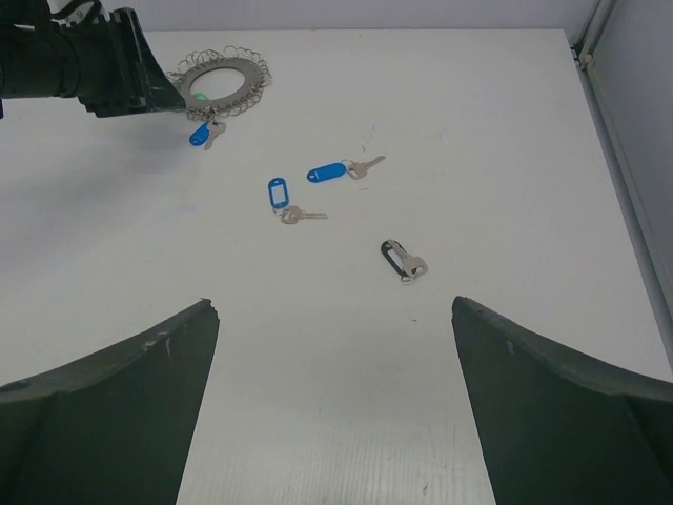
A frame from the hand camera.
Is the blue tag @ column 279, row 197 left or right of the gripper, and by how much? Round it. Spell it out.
left: seven centimetres
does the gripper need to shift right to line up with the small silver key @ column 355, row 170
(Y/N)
Y
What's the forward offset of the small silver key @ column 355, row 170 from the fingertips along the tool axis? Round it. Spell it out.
thirty-two centimetres
